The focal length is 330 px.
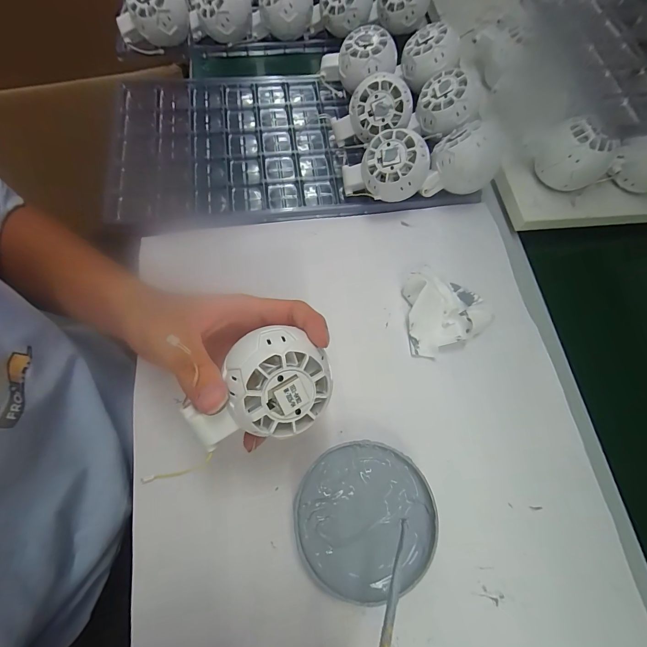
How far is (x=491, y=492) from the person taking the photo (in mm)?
259

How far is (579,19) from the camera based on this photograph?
1.067 feet

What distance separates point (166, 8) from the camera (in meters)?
0.36

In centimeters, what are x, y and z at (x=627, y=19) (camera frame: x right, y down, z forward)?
(31.5, -31.5, 33.9)

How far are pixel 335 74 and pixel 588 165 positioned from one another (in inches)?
10.95

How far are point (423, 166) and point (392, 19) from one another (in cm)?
25.0

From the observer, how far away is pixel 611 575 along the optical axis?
243 mm

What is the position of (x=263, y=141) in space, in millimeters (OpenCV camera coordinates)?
(-67, -202, 365)

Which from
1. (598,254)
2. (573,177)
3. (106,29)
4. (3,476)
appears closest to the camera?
(3,476)

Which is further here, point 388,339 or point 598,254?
point 598,254

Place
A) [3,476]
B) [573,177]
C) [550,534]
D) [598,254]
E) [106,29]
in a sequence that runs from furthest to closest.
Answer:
[598,254] > [106,29] > [573,177] > [550,534] > [3,476]

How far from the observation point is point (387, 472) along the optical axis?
0.25 metres

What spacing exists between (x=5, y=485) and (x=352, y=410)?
25.2 cm

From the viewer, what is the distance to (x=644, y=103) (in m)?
0.30

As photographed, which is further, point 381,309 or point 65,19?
point 65,19

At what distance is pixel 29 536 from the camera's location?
0.790 ft

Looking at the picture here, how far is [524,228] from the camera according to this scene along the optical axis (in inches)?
13.00

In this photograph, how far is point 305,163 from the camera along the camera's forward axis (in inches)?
14.10

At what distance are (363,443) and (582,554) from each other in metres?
0.18

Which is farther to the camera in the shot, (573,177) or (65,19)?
(65,19)

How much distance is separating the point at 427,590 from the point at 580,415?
21.2cm

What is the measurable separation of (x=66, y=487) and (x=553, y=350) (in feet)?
1.50

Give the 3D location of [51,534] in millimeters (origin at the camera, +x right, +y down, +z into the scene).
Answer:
(-213, 165, 256)
